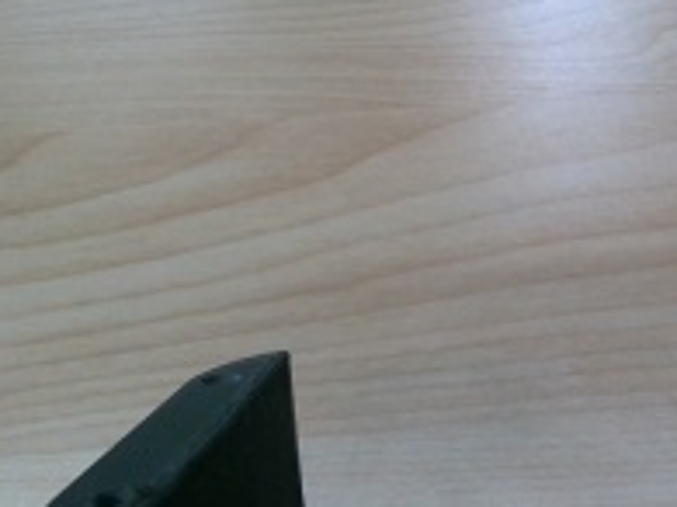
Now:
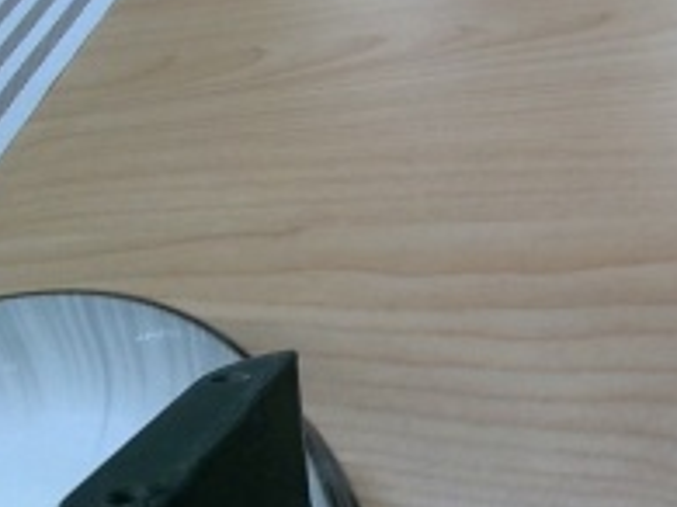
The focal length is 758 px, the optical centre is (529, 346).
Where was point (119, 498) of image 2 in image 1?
on the gripper
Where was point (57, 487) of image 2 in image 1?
out of view
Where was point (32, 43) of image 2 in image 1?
out of view
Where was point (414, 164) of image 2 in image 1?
out of view
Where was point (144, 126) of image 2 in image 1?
out of view
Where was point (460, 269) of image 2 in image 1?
out of view
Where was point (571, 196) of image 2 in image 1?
out of view
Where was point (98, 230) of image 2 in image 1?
out of view
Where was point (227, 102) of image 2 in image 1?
out of view
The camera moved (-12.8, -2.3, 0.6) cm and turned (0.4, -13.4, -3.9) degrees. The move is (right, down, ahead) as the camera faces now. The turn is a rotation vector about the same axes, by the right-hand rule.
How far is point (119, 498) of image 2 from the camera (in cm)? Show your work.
In image 1: it moves with the camera, so can't triangulate
Depth by eye ≈ 6.5 cm
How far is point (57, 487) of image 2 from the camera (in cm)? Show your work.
In image 1: out of view, so can't triangulate
Depth by eye ≈ 16.8 cm
